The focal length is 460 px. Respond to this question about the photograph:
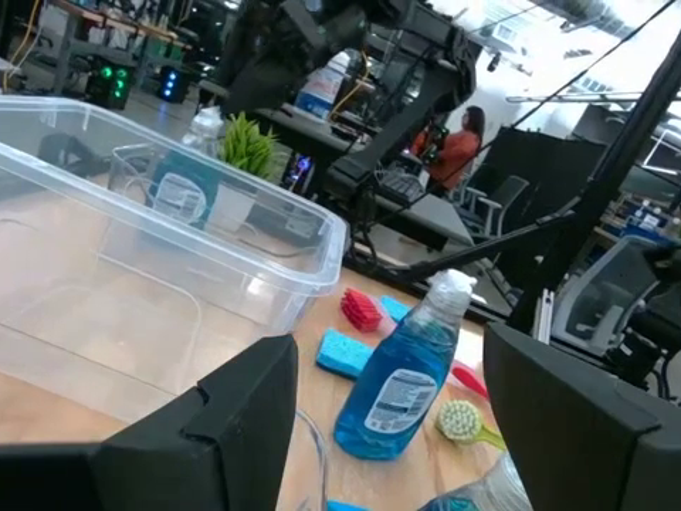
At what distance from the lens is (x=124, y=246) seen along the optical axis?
0.814ft

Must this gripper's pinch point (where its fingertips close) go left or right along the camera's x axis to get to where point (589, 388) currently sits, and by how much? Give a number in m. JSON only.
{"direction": "right", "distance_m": 0.028}

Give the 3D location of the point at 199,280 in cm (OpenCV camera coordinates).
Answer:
(-7.7, 1.4, 25.1)

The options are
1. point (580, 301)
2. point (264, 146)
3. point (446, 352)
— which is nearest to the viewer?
point (446, 352)

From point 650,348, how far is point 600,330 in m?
1.966

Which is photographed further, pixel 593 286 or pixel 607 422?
pixel 593 286

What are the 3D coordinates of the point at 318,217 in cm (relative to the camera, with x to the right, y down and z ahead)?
(-1.9, -3.3, 40.6)

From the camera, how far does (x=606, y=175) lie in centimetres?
73.1

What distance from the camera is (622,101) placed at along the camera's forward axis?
450.7 cm

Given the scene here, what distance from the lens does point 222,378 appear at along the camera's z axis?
3.06 inches

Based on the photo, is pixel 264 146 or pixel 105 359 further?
pixel 264 146

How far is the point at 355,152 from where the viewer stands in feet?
2.498

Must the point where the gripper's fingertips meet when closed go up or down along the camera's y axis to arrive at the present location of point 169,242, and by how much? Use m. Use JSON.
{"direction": "up", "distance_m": 0.027}

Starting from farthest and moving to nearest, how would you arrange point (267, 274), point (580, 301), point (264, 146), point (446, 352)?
1. point (580, 301)
2. point (264, 146)
3. point (446, 352)
4. point (267, 274)

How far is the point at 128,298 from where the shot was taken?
26.5 centimetres

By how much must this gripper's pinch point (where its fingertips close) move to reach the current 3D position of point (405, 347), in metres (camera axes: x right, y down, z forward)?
(0.037, 0.047, 0.229)

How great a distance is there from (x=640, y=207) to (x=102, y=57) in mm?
5463

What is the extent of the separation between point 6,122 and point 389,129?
564 mm

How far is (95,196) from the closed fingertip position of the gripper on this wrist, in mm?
186

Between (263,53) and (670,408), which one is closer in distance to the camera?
(670,408)

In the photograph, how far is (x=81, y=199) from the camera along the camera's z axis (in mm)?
231

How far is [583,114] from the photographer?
4.738 meters

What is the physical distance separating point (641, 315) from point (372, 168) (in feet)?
1.900

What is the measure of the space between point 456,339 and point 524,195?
201.86 inches

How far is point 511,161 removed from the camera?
5.265m

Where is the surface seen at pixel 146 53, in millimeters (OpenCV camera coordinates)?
(-1942, -2027, 4608)

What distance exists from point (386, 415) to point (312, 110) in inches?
48.65
